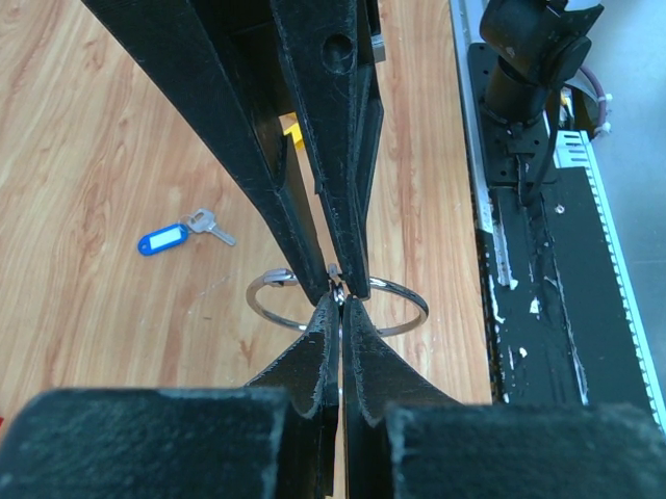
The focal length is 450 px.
[request] Camera distance of the spot at pixel [490, 194] in cm?
[reply] About 44.8 cm from the camera.
[request] Figure out whether the spot at pixel [656, 36] or the spot at pixel [519, 316] is nearer the camera.
[reply] The nearer one is the spot at pixel [519, 316].
[request] Compare the depth of the spot at pixel [19, 314] and the spot at pixel [131, 129]; which is closer to the camera?
[reply] The spot at pixel [19, 314], it seems.
[request] From where this photo was taken, how far away is the spot at pixel [186, 330] in cm?
[reply] Approximately 39.0 cm.
[request] What is the direct line distance between the spot at pixel [19, 314] and the spot at pixel [490, 194] in cm?
[reply] Estimated: 45.1 cm.
[request] 20 cm — is the spot at pixel [536, 324] closer than that to the camera? Reply YES or NO.
[reply] NO
[request] How much is the distance from the spot at pixel [186, 330] to the spot at pixel [131, 129] in cm?
[reply] Estimated: 24.1 cm.
[request] From the spot at pixel [536, 324], how far is the spot at pixel [656, 36] in cm?
[reply] Roughly 42.4 cm in a straight line.
